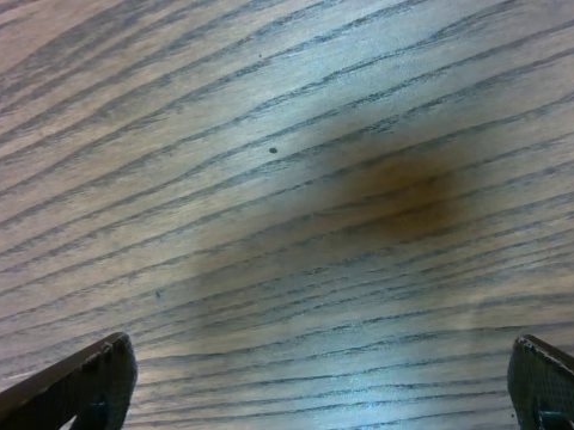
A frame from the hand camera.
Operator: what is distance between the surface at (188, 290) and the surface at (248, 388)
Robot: About 0.042 m
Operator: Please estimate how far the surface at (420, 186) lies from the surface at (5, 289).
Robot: About 0.154 m
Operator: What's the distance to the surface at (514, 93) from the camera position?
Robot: About 0.105 m
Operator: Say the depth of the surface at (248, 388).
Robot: About 0.141 m
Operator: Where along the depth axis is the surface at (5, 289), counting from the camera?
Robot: About 0.152 m
